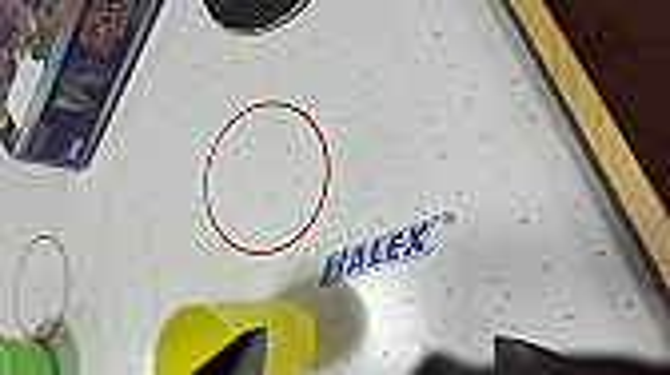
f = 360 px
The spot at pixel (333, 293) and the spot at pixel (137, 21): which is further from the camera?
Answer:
the spot at pixel (137, 21)
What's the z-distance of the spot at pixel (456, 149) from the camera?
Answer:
around 22.3 cm
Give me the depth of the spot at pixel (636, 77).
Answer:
around 86.9 cm
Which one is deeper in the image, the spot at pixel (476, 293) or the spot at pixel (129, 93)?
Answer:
the spot at pixel (129, 93)
